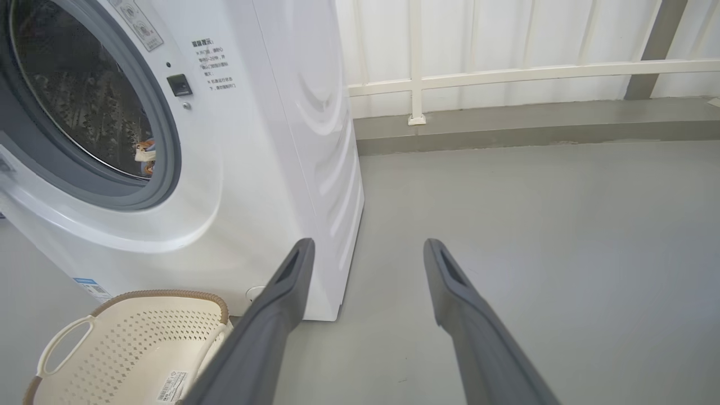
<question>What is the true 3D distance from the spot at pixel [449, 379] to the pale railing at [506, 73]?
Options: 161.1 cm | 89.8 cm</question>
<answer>89.8 cm</answer>
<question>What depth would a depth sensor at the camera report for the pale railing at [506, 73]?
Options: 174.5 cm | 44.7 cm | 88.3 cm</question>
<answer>88.3 cm</answer>
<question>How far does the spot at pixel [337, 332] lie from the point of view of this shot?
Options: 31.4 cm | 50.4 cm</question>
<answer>50.4 cm</answer>
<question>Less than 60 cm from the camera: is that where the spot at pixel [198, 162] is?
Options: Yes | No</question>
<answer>Yes</answer>
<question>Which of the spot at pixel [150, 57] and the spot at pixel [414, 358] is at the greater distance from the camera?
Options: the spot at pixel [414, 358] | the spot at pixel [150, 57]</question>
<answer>the spot at pixel [414, 358]</answer>
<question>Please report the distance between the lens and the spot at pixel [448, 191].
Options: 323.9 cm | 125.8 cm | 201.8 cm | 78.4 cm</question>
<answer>78.4 cm</answer>
